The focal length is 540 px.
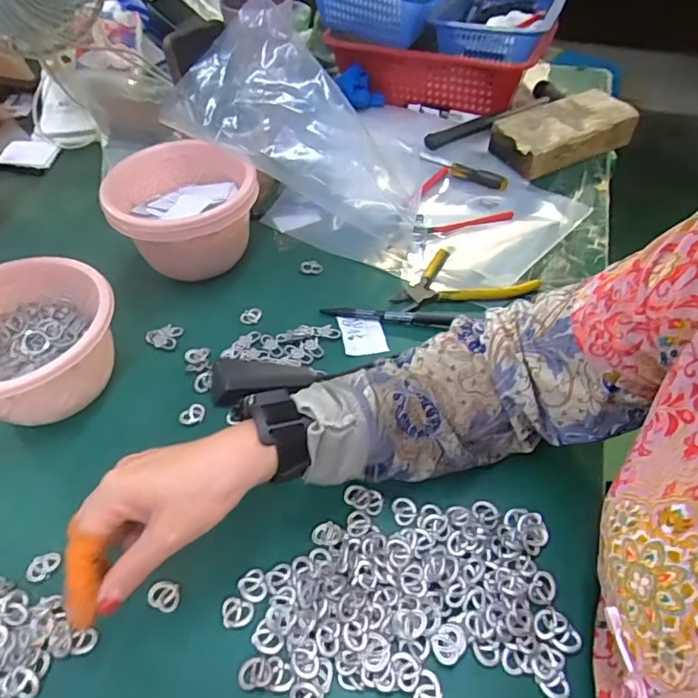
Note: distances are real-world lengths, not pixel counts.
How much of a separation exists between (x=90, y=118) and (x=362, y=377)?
0.665m

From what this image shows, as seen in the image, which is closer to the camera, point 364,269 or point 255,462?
point 255,462

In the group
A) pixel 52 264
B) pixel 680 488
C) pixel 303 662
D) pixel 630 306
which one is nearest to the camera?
pixel 680 488

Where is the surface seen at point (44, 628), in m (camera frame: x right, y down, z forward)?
(-0.199, 0.183, 0.355)

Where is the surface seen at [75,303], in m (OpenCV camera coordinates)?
(-0.257, -0.042, 0.511)

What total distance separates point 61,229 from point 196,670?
54.5 centimetres

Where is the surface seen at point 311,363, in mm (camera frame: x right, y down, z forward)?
(-35, 14, 510)

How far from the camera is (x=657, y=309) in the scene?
0.295 metres

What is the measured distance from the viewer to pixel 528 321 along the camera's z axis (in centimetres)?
38.1

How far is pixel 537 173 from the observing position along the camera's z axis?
0.709 meters

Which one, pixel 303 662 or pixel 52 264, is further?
pixel 52 264

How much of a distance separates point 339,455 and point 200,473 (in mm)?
87

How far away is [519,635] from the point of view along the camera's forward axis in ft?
1.132

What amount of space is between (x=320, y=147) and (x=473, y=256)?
20.2 centimetres

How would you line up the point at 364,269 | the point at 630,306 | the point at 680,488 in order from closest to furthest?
the point at 680,488
the point at 630,306
the point at 364,269

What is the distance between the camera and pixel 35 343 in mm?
473

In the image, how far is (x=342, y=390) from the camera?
0.358 m

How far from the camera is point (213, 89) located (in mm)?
536

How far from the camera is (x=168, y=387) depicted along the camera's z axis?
50.0 cm

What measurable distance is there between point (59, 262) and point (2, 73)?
1.896 ft

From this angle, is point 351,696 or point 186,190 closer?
point 351,696

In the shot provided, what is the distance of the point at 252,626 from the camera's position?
359 millimetres

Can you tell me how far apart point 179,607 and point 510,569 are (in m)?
0.228
